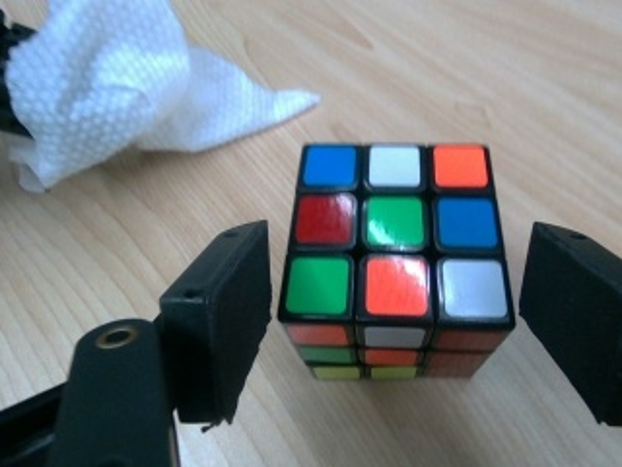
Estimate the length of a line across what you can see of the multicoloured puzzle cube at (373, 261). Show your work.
Real size: about 4.7 cm
Endpoints: (286, 261), (504, 261)
Size in the image = 504 - 286 = 218 px
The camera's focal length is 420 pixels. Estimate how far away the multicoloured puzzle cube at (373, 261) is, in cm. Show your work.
Distance from the camera = focal length * real size / size in the image = 420 * 4.7 / 218 = 9.1 cm
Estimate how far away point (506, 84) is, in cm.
22.0
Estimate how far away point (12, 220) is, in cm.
18.9
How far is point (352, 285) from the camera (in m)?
0.088
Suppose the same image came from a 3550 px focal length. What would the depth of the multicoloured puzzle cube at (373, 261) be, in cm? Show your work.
Distance from the camera = focal length * real size / size in the image = 3550 * 4.7 / 218 = 76.5 cm
